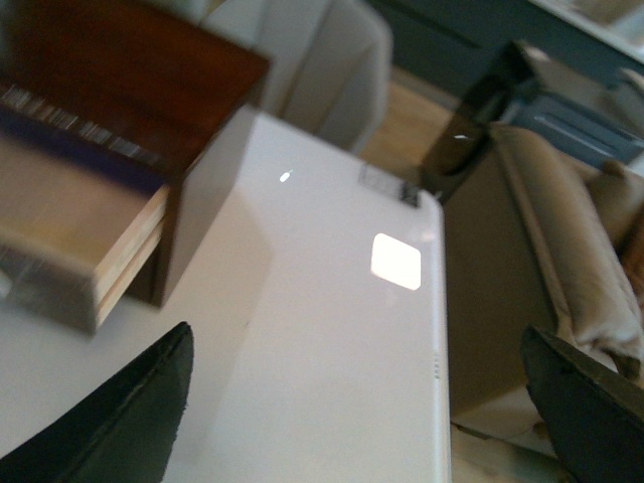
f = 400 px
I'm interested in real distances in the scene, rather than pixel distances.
How far is pixel (610,391) located from pixel (133,34)? Round it.
Best guess: 0.47 m.

how far past pixel (192,146) is pixel (274,305), depth-wise
Round it.
Roughly 0.21 m.

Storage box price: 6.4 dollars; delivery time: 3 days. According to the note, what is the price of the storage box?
The storage box costs 6.4 dollars.

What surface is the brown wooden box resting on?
It is resting on a smooth white tabletop.

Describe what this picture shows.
A gripper's two black fingers reach over a white table with a brown wooden box and its light wood drawer on the left, and a beige sofa stands to the right.

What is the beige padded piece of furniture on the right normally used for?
Sitting or lounging on

